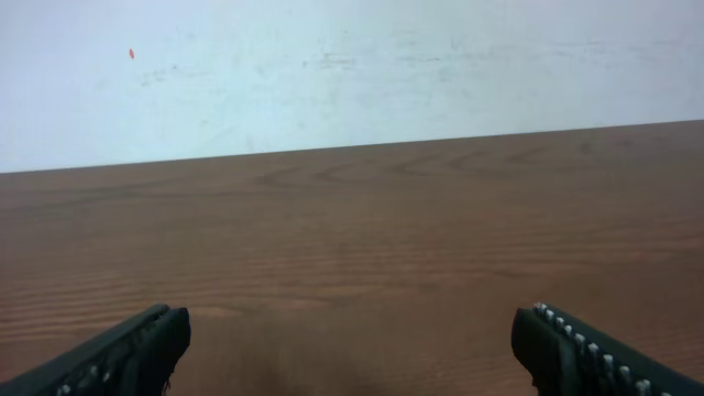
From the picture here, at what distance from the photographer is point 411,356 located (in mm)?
275

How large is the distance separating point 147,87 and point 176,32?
93mm

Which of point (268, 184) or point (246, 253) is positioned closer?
point (246, 253)

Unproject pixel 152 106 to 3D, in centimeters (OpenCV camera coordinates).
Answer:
(-30.6, -14.0, 53.8)

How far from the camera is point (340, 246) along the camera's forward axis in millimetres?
390

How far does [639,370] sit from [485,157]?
0.545 meters

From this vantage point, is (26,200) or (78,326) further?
(26,200)

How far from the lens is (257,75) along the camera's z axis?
0.542 m

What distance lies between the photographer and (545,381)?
0.084 m

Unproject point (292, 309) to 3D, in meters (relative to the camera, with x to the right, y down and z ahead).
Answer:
(-0.055, 0.098, 0.316)

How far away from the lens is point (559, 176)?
1.710 ft

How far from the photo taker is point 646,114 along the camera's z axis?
702 millimetres

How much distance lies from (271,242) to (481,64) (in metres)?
0.453

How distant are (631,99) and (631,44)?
0.109m

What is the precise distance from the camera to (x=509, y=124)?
0.661m

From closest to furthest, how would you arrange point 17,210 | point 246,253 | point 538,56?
1. point 246,253
2. point 17,210
3. point 538,56

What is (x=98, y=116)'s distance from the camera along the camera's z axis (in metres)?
0.531
